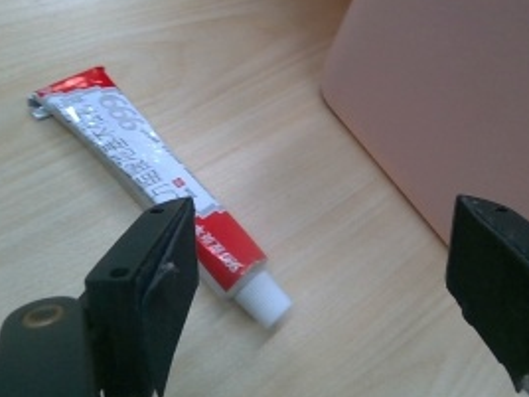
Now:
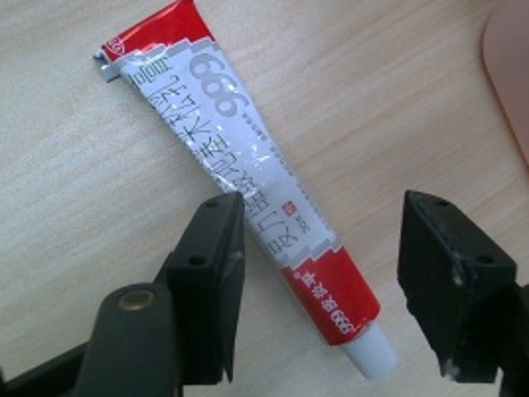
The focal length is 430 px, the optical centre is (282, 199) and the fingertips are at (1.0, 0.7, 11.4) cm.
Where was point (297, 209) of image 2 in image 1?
[186, 183]
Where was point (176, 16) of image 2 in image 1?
[91, 75]
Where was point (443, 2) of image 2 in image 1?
[289, 71]
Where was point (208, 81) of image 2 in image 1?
[114, 110]
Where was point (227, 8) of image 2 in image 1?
[130, 77]
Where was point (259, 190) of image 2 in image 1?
[154, 171]
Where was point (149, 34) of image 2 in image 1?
[70, 84]
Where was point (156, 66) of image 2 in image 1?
[74, 98]
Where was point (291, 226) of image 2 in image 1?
[180, 193]
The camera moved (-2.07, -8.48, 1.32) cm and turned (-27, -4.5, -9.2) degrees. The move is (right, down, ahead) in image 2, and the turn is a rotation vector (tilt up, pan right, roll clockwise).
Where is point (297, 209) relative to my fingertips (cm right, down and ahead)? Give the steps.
Same point in image 1: (186, 183)
Lens distortion: small
With the camera's turn undone = (186, 183) rotated by (27, 4.5, 9.2) degrees = (232, -53)
Parallax in y = -53 - 209 = -262 px
Pixels from centre = -53 - 199 = -252 px
Depth = (focal length * move down - pixels from centre * move ahead) / parallax = (430 * (-8.48) - (-252) * 1.32) / (-262) = (-3646.4 - (-332.64)) / (-262) = -3313.76 / (-262) = 12.6 cm
Right of the camera = (x - centre x) * depth / focal length = (297 - 282) * 12.6 / 430 = 0.4 cm
Down from the camera = (y - centre y) * depth / focal length = (209 - 199) * 12.6 / 430 = 0.3 cm
Offset = (right, down, depth) - fingertips = (0.4, 0.3, 12.6) - (1.0, 0.7, 11.4) = (-0.6, -0.4, 1.2) cm
Between the fingers? maybe
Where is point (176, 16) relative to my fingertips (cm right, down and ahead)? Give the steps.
Same point in image 1: (91, 75)
Lens distortion: small
With the camera's turn undone = (91, 75) rotated by (27, 4.5, 9.2) degrees = (123, -232)
Parallax in y = -232 - 16 = -248 px
Pixels from centre = -232 - 199 = -431 px
Depth = (focal length * move down - pixels from centre * move ahead) / parallax = (430 * (-8.48) - (-431) * 1.32) / (-248) = (-3646.4 - (-568.92)) / (-248) = -3077.48 / (-248) = 12.4 cm
Right of the camera = (x - centre x) * depth / focal length = (176 - 282) * 12.4 / 430 = -3.1 cm
Down from the camera = (y - centre y) * depth / focal length = (16 - 199) * 12.4 / 430 = -5.3 cm
Offset = (right, down, depth) - fingertips = (-3.1, -5.3, 12.4) - (1.0, 0.7, 11.4) = (-4.1, -6.0, 1.0) cm
Between the fingers? no
